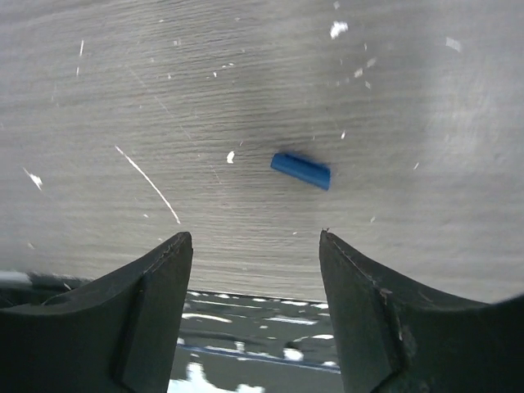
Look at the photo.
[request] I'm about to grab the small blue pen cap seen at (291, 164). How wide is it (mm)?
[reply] Roughly 16 millimetres.
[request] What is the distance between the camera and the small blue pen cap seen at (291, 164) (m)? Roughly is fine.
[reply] Roughly 0.21 metres.
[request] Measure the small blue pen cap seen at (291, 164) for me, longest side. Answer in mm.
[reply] Roughly 41 millimetres.
